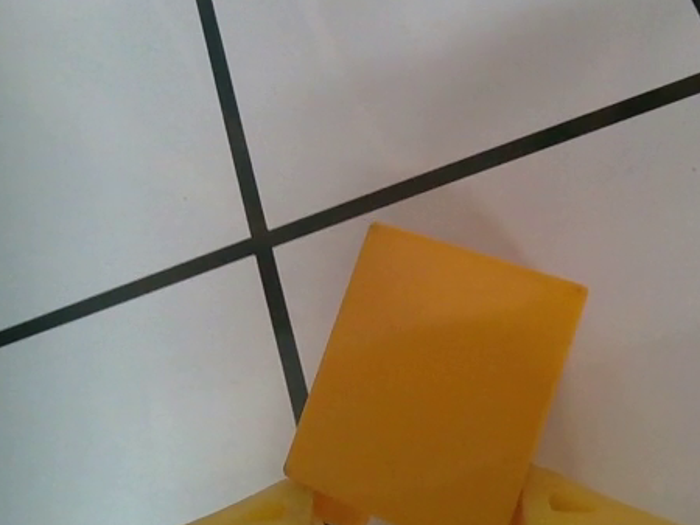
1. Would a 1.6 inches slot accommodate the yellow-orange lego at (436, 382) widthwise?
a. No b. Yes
b. Yes
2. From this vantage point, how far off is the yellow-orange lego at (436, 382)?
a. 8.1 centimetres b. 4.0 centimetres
a. 8.1 centimetres
